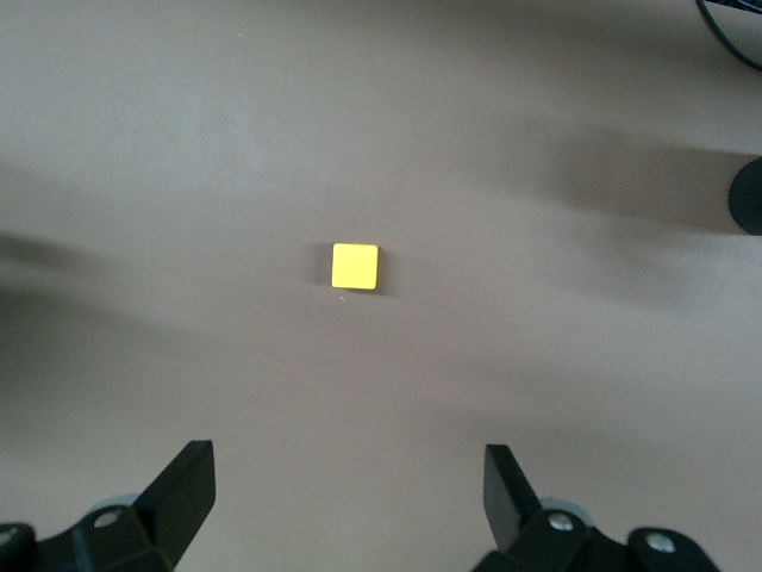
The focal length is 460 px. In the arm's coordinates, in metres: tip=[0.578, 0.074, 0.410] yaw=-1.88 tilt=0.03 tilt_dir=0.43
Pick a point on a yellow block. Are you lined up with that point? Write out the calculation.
Yellow block: at (355, 261)
Where the gripper would land: (380, 306)
Gap right in the picture ~ -0.027 m
Gap up in the picture ~ 0.058 m
Picture right, in the arm's axes = (cos(yaw), sin(yaw)) = (cos(-1.88), sin(-1.88)) = (-0.304, -0.953)
Picture up, in the arm's axes = (-sin(yaw), cos(yaw)) = (0.953, -0.304)
Move = gap right * picture right + gap up * picture up = -0.027 * (-0.304, -0.953) + 0.058 * (0.953, -0.304) = (0.063, 0.008) m
Goal = tip + move = (0.578, 0.074) + (0.063, 0.008) = (0.641, 0.082) m
Distance to move = sqrt(0.063**2 + 0.008**2) = 0.064 m
Lined up (within 0.02 m)? 0.064 >= 0.02, so no
